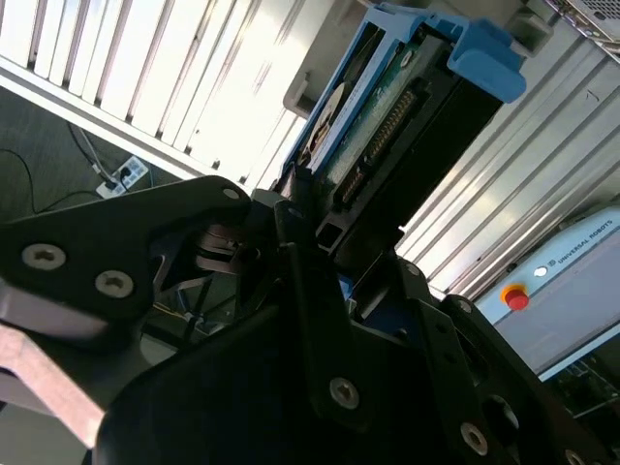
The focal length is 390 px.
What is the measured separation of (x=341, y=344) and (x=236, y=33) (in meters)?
0.43

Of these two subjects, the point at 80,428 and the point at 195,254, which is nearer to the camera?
the point at 80,428

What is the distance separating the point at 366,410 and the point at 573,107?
523mm

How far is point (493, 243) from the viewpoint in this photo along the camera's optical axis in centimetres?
55.7

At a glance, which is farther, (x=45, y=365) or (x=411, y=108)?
(x=411, y=108)

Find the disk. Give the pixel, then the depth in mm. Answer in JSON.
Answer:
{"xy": [376, 108], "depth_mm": 129}

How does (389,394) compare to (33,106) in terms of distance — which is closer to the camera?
(389,394)

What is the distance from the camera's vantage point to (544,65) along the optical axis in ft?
1.41

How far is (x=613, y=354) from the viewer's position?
68.22 inches

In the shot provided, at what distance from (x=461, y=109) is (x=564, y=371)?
7.094 ft

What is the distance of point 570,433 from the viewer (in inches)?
3.34

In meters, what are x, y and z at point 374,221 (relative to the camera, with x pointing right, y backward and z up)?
(0.021, -0.121, 0.003)

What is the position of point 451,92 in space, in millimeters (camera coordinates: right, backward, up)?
(38, -100, 36)

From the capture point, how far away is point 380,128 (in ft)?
0.37

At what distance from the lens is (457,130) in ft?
0.34

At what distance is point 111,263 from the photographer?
0.237ft

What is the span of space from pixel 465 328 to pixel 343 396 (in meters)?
0.06

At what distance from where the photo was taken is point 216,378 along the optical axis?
2.55 inches
